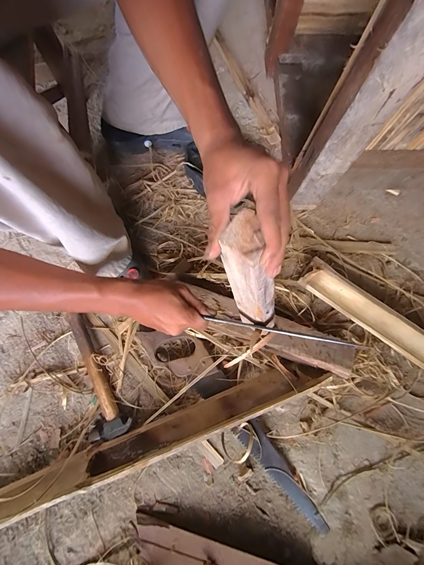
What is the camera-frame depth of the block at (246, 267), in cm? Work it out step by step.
Opposite edges: (242, 208), (271, 327)
True size across the line of sight: about 15.0 cm
Size in the image = sqrt((271 - 242)^2 + (327 - 208)^2) = 122 px
Focal length: about 270 px
Distance from the camera = focal length * true size / size in the image = 270 * 15.0 / 122 = 33.2 cm
